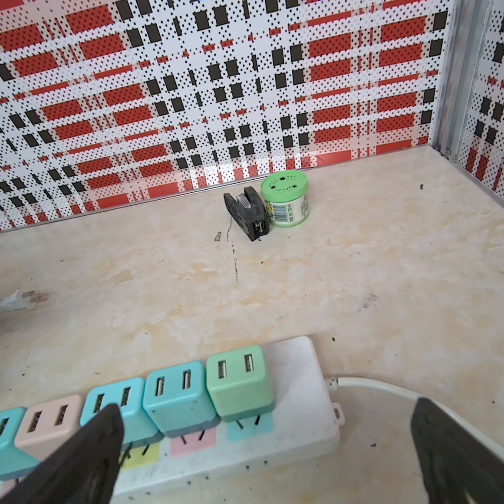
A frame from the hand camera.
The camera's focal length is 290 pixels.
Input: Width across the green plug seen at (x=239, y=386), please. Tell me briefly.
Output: 0.040 m
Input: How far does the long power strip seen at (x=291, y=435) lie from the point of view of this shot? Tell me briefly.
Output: Its depth is about 0.201 m.
